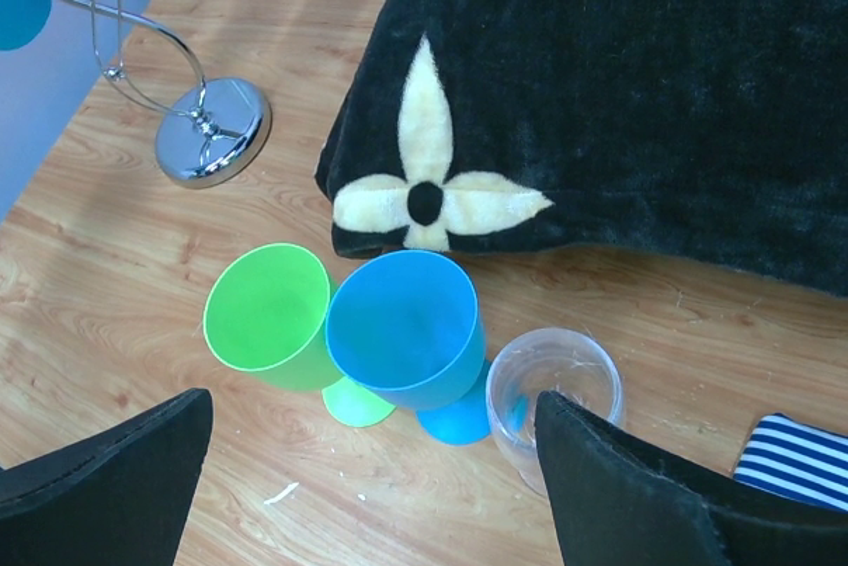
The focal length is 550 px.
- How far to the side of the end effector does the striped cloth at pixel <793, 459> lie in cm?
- 25.8 centimetres right
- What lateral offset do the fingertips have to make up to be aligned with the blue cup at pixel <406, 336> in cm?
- 1.4 centimetres right
